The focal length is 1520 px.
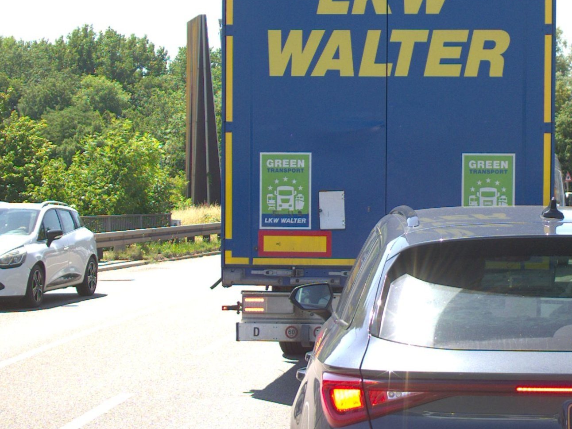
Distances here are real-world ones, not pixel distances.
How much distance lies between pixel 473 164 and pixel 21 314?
9782 millimetres

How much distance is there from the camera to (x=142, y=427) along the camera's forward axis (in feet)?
32.8

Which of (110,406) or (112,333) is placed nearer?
(110,406)

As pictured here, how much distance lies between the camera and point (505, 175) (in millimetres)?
11366

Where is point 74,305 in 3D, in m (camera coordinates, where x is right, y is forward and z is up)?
(-2.95, 21.25, -1.26)

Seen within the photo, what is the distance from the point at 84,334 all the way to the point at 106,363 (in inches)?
112

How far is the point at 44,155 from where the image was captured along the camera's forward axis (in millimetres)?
47466

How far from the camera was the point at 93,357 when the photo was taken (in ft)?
47.4

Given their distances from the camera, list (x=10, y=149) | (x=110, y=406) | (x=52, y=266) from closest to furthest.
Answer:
1. (x=110, y=406)
2. (x=52, y=266)
3. (x=10, y=149)

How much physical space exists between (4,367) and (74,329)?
12.6ft

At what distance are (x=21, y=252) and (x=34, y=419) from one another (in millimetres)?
10838

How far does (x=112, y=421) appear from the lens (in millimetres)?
10169

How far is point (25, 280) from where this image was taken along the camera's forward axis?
2080 cm

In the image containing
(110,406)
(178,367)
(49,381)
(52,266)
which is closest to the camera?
(110,406)

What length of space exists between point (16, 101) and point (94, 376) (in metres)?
36.6

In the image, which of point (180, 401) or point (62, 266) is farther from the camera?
point (62, 266)

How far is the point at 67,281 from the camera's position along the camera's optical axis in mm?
21825

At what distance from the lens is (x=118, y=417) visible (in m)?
10.4

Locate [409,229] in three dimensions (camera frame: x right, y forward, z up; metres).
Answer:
(0.44, 5.42, -0.05)

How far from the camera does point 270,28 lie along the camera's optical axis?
38.3 feet

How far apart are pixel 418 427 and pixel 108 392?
7.73 m

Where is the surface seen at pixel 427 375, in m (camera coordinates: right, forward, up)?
(0.40, 4.26, -0.45)

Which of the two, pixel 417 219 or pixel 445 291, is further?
pixel 417 219
